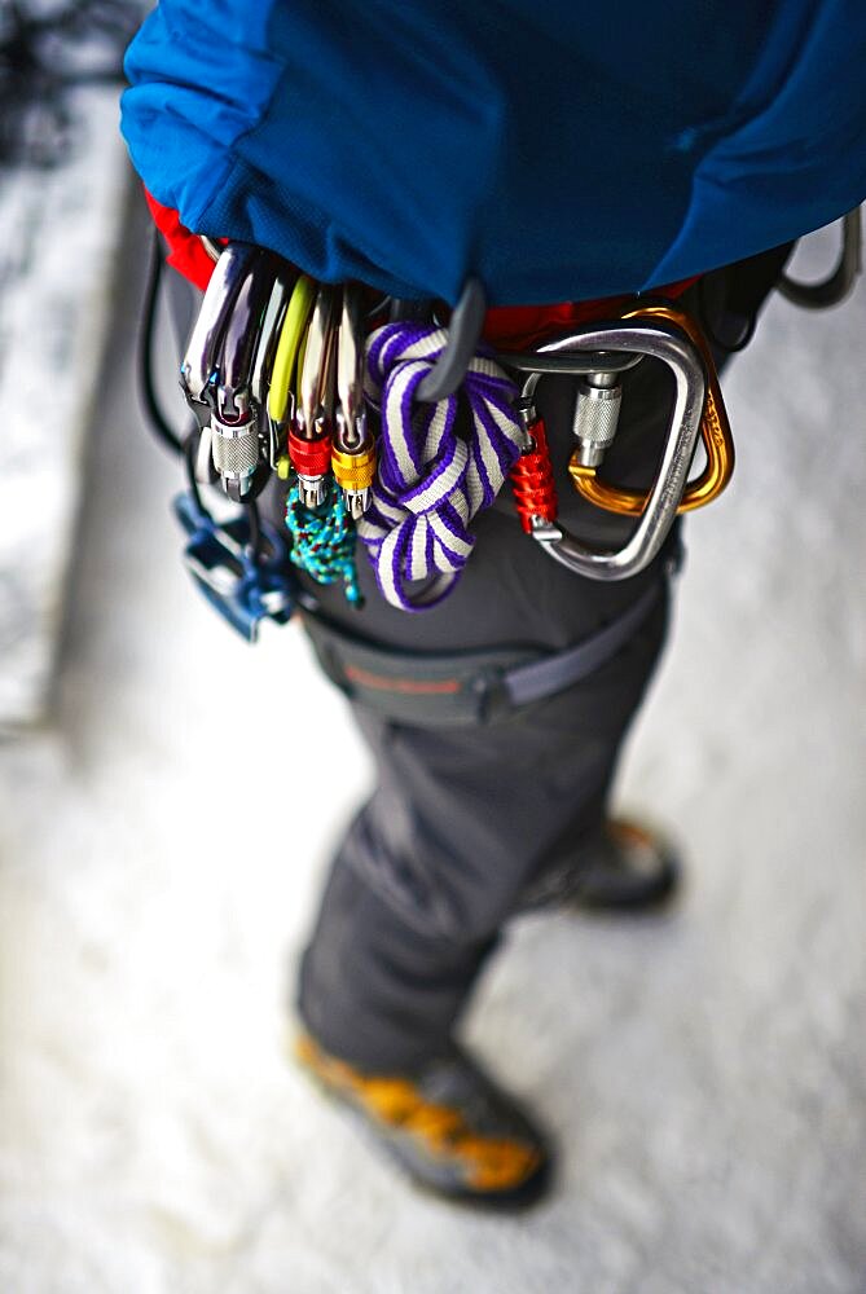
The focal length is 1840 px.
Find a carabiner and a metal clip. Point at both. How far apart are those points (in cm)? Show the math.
Carabiner: pixel (673, 452), depth ≈ 85.9 cm
Metal clip: pixel (352, 410), depth ≈ 80.4 cm
Offset across the image ≈ 14.8 cm
Depth offset = 85.9 - 80.4 = 5.5 cm
Distance = √(offset across the image² + depth offset²) = √(14.8² + 5.5²) = 15.8 cm
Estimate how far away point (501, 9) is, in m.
0.725
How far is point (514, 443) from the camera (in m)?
0.847
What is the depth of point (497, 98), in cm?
74.0
